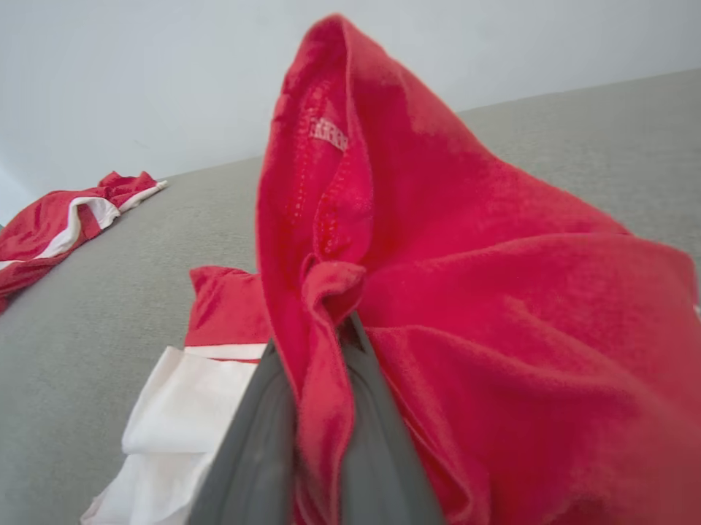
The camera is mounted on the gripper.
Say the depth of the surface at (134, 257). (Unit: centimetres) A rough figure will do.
36
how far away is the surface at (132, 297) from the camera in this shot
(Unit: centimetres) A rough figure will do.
30
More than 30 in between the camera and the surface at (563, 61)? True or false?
False
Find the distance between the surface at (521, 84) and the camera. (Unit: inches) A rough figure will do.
20
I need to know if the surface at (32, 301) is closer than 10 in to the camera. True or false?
False
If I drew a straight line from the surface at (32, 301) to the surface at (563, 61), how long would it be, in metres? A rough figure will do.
0.70
